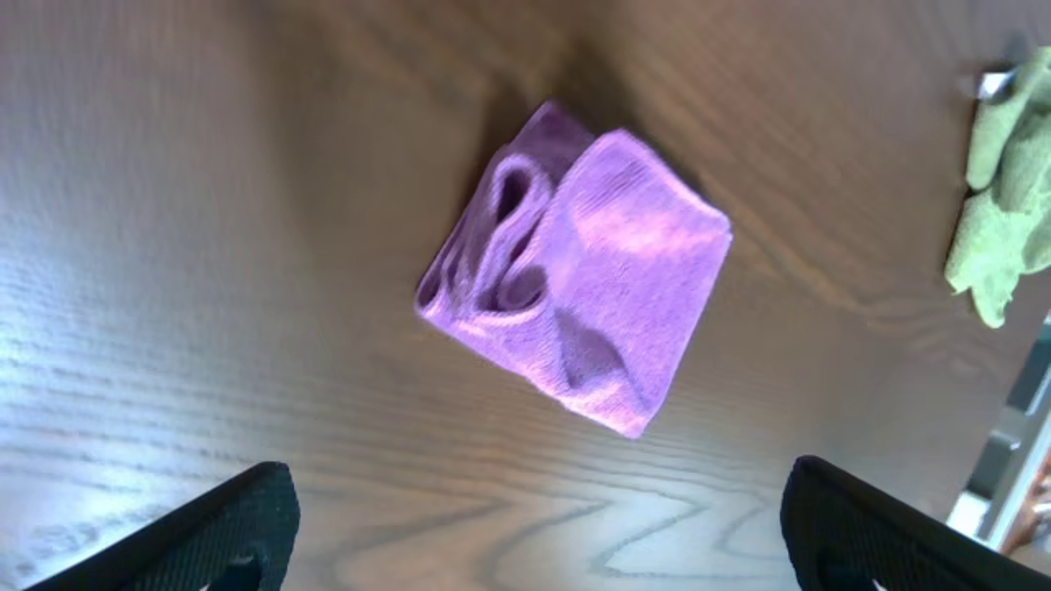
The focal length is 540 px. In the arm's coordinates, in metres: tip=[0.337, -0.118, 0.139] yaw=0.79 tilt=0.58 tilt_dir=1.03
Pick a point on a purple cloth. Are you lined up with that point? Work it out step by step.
Purple cloth: at (567, 284)
Going straight down, the gripper lands at: (326, 278)
Error right in the image ≈ 0.089 m
Error up in the image ≈ -0.005 m
Image right, in the arm's axes = (cos(yaw), sin(yaw)) = (cos(0.79), sin(0.79)) = (0.704, 0.710)
Image up, in the arm's axes = (-sin(yaw), cos(yaw)) = (-0.710, 0.704)
Move = error right × image right + error up × image up = 0.089 × (0.704, 0.710) + (-0.005) × (-0.710, 0.704) = (0.066, 0.060) m
New position = tip + move = (0.337, -0.118) + (0.066, 0.060) = (0.403, -0.058) m
Distance to move = √(0.066² + 0.060²) = 0.089 m
Lined up (within 0.02 m)? 0.089 ≥ 0.02, so no
